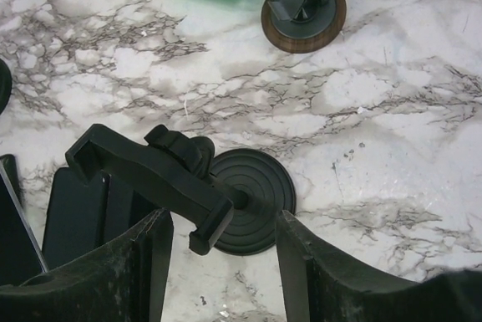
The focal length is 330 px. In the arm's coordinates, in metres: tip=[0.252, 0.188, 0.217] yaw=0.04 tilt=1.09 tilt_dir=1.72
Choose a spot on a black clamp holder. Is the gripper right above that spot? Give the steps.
Black clamp holder: at (301, 32)
Going straight down, the gripper lands at: (221, 219)
Error right in the image ~ 0.042 m
Error up in the image ~ 0.216 m
Image right, in the arm's axes = (cos(yaw), sin(yaw)) = (cos(0.04), sin(0.04)) = (0.999, 0.040)
Image up, in the arm's axes = (-sin(yaw), cos(yaw)) = (-0.040, 0.999)
Move = error right * image right + error up * image up = 0.042 * (0.999, 0.040) + 0.216 * (-0.040, 0.999) = (0.033, 0.217) m
New position = tip + move = (0.252, 0.188) + (0.033, 0.217) = (0.285, 0.405) m
Length of the move = sqrt(0.033**2 + 0.217**2) = 0.219 m
Lined up (within 0.02 m)? 0.219 >= 0.02, so no
